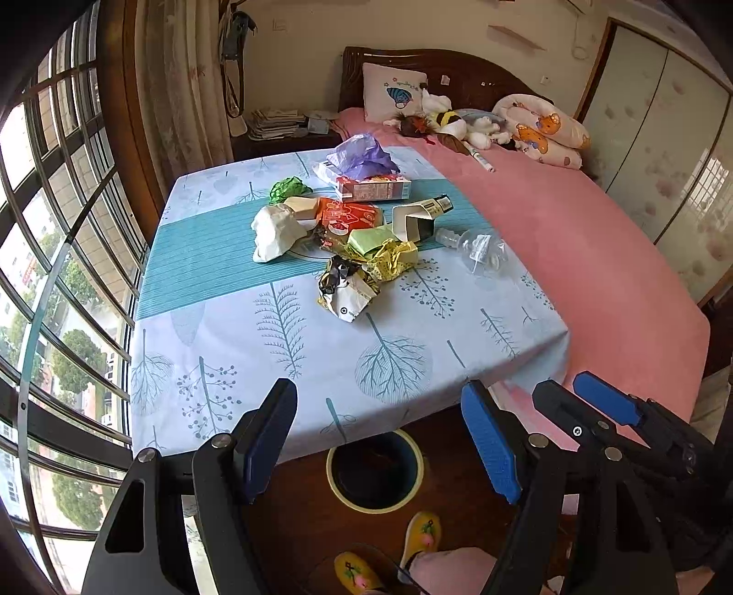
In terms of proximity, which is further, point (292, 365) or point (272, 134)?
point (272, 134)

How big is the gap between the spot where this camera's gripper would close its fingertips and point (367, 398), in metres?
0.184

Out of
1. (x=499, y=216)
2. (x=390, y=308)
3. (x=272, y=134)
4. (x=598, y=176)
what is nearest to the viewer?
(x=390, y=308)

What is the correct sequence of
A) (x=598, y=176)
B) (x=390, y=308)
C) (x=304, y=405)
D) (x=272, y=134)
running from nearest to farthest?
(x=304, y=405)
(x=390, y=308)
(x=272, y=134)
(x=598, y=176)

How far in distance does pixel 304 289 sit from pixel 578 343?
25.14 inches

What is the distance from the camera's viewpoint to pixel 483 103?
4.786 ft

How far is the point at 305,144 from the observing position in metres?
1.136

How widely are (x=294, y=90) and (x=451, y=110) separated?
2.881 ft

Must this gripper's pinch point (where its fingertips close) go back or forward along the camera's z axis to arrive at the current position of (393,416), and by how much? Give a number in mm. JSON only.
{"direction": "forward", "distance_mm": 190}

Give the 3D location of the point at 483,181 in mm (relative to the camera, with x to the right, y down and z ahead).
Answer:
(414, -523, 969)

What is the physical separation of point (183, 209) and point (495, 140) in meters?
1.660

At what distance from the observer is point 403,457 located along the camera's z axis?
0.736 m

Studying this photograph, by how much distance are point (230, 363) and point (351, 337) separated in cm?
15.5

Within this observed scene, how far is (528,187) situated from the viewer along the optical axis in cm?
105.0

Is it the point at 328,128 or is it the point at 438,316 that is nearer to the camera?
the point at 438,316

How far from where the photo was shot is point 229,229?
0.433 meters

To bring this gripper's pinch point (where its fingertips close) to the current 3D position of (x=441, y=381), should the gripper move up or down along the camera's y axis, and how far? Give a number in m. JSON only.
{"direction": "down", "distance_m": 0.047}

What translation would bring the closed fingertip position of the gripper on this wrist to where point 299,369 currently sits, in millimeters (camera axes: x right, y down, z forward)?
(-91, 30, 183)

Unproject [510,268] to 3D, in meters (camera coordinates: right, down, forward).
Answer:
(0.240, -0.083, 0.469)

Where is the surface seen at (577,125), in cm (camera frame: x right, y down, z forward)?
(136.8, -130.5, 123.5)

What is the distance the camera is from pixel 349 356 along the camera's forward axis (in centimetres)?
33.2

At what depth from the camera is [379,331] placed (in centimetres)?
35.8

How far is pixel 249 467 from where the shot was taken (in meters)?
0.067

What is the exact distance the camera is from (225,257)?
0.395m

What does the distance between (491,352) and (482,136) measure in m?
1.358

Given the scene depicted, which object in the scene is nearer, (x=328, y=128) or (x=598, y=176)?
(x=328, y=128)

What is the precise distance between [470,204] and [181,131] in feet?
3.309
